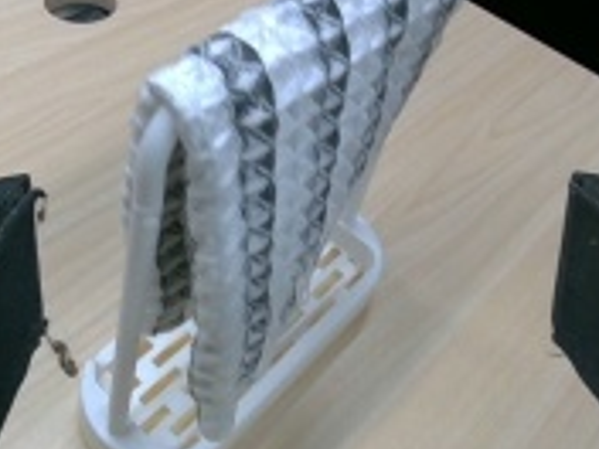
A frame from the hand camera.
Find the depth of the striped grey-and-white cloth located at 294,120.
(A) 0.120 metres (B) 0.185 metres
B
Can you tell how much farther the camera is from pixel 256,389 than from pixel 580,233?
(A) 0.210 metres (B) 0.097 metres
A
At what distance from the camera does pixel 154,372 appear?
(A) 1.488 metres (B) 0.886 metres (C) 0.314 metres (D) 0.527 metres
C
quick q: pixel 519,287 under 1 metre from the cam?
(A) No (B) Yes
B
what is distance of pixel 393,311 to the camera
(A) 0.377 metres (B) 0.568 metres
A
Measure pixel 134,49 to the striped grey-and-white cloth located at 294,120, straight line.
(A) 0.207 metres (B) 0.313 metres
B
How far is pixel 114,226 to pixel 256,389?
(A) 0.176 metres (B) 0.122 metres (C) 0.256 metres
B
